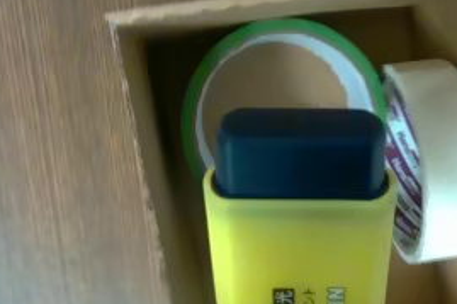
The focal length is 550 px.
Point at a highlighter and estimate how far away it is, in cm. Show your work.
Location: (301, 185)
Edge pixels: (216, 288), (384, 288)
Size in the image = 384 - 216 = 168 px
Actual size ≈ 2.4 cm
Distance = focal length × actual size / size in the image = 550 × 2.4 / 168 = 7.9 cm
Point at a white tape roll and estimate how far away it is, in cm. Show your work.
Location: (437, 152)
Edge pixels: (428, 60), (447, 258)
Size in the image = √((447 - 428)² + (258 - 60)²) = 199 px
Actual size ≈ 8.4 cm
Distance = focal length × actual size / size in the image = 550 × 8.4 / 199 = 23.2 cm
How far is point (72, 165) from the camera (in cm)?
28.0
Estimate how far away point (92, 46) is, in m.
0.272
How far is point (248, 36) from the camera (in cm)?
25.7
